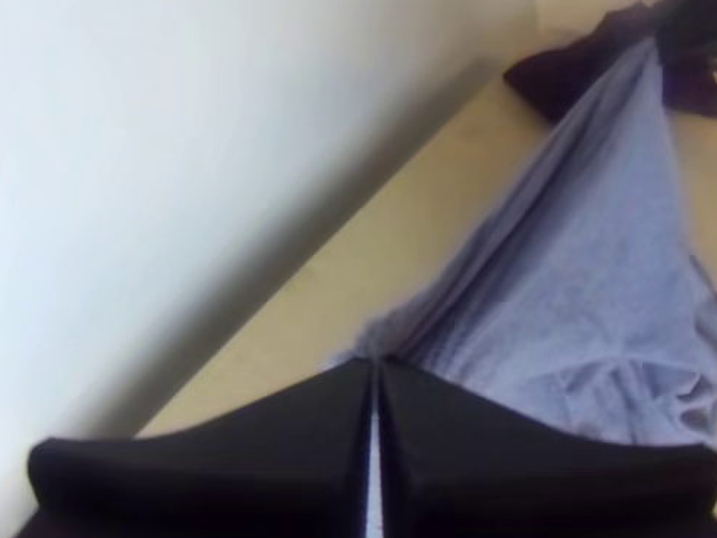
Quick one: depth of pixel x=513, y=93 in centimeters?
About 65.6 cm from the camera.
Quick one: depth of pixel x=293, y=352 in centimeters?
About 52.2 cm from the camera.
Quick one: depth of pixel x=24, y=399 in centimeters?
About 60.2 cm from the camera.
